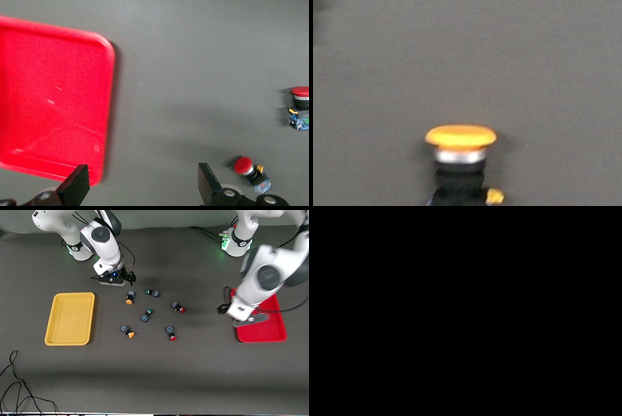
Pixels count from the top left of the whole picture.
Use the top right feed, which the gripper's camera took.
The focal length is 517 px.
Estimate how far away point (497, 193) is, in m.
0.306
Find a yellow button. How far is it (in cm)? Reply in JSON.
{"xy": [461, 190], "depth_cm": 29.3}
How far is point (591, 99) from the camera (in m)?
0.306
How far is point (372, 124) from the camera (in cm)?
31.4
